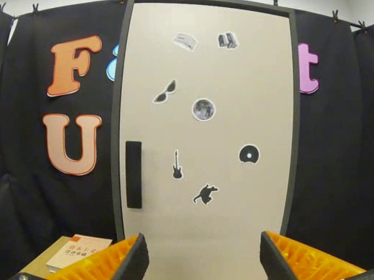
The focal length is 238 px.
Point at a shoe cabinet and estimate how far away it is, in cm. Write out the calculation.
Location: (205, 144)
Edges: (111, 148), (295, 148)
Size in the image = 295 - 111 = 184 px
True size ≈ 36.0 cm
Distance = focal length × true size / size in the image = 238 × 36.0 / 184 = 46.6 cm
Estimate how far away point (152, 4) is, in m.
0.416
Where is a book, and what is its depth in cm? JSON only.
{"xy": [79, 250], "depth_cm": 65.0}
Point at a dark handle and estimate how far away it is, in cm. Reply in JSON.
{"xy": [133, 175], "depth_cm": 40.2}
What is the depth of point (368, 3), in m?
0.923
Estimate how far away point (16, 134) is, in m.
0.882
